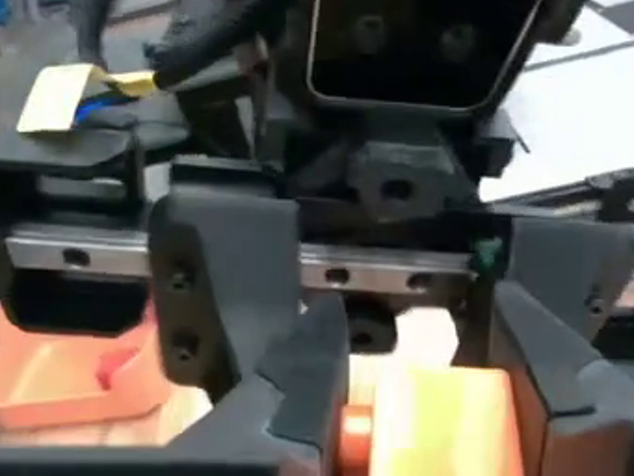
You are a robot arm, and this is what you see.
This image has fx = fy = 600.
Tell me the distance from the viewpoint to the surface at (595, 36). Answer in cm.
309.5 cm
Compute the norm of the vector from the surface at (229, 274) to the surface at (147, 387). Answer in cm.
49.6 cm
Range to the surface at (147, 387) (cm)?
58.2 cm
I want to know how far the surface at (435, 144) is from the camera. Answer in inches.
5.5 in
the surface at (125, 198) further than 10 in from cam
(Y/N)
N
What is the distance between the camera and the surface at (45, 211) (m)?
0.144 m
